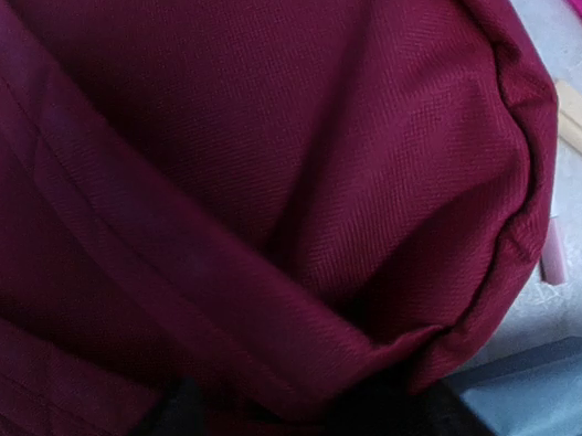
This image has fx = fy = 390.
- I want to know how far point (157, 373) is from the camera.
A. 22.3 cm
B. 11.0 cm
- B. 11.0 cm
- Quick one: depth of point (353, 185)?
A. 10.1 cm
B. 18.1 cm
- A. 10.1 cm
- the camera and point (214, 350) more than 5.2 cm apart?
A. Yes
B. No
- A. Yes
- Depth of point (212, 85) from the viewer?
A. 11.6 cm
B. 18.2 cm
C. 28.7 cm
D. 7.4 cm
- A. 11.6 cm
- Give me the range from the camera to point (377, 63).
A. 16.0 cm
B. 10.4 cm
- B. 10.4 cm
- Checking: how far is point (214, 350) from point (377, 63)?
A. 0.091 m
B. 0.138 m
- A. 0.091 m
